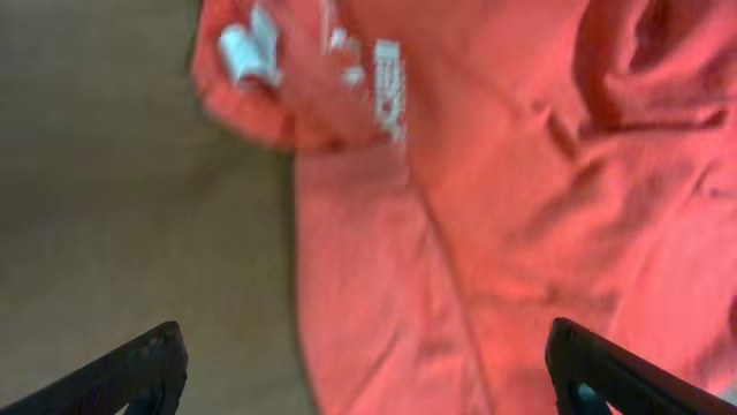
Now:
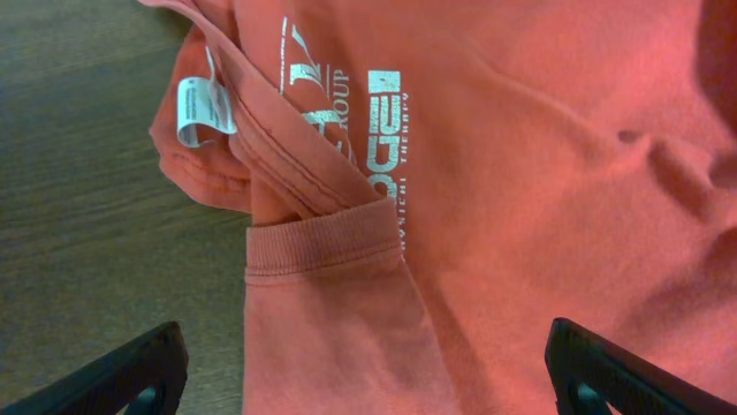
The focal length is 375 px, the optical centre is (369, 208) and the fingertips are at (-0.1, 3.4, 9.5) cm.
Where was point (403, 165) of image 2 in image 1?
[403, 114]
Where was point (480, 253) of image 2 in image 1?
[453, 179]
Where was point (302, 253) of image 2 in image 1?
[344, 177]
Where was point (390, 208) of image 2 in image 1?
[397, 146]
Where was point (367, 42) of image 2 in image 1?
[374, 14]
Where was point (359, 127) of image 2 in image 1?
[370, 82]
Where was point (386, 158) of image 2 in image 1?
[391, 108]
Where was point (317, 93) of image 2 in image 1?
[344, 54]
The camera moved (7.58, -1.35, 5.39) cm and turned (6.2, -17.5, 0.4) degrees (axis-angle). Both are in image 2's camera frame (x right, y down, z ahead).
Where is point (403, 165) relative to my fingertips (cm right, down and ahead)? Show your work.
Same point in image 1: (403, 114)
Lens distortion: small
Without the rotation = (403, 114) rotated by (-6.2, 17.5, -0.4) degrees = (523, 150)
Parallax in x = 523 - 403 = 120 px
Pixels from centre = 523 - 369 = 154 px
Depth = (focal length * move right - pixels from centre * move ahead) / parallax = (375 * 7.58 - 154 * 5.39) / 120 = (2842.5 - 830.06) / 120 = 2012.44 / 120 = 16.8 cm
Right of the camera = (x - centre x) * depth / focal length = (403 - 369) * 16.8 / 375 = 1.5 cm
Down from the camera = (y - centre y) * depth / focal length = (165 - 208) * 16.8 / 375 = -1.9 cm
Offset = (right, down, depth) - fingertips = (1.5, -1.9, 16.8) - (-0.1, 3.4, 9.5) = (1.6, -5.3, 7.3) cm
Is that point where the fingertips would close? no
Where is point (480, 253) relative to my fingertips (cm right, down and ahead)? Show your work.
Same point in image 1: (453, 179)
Lens distortion: small
Without the rotation = (453, 179) rotated by (-6.2, 17.5, -0.4) degrees = (586, 218)
Parallax in x = 586 - 480 = 106 px
Pixels from centre = 586 - 369 = 217 px
Depth = (focal length * move right - pixels from centre * move ahead) / parallax = (375 * 7.58 - 217 * 5.39) / 106 = (2842.5 - 1169.63) / 106 = 1672.87 / 106 = 15.8 cm
Right of the camera = (x - centre x) * depth / focal length = (480 - 369) * 15.8 / 375 = 4.7 cm
Down from the camera = (y - centre y) * depth / focal length = (253 - 208) * 15.8 / 375 = 1.9 cm
Offset = (right, down, depth) - fingertips = (4.7, 1.9, 15.8) - (-0.1, 3.4, 9.5) = (4.8, -1.5, 6.3) cm
Is that point where the fingertips would close? no
